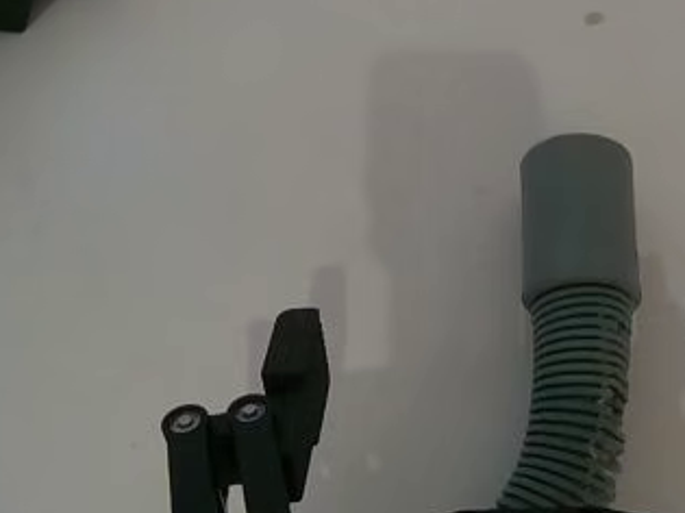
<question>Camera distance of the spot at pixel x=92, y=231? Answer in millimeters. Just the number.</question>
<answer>258</answer>
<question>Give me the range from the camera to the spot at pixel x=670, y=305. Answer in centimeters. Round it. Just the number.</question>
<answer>22</answer>
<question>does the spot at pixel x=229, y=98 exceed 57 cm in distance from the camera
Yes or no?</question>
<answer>No.</answer>
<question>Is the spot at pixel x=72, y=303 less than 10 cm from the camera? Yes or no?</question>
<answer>No.</answer>
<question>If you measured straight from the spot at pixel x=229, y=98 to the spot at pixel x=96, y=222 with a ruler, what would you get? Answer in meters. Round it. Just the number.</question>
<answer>0.06</answer>
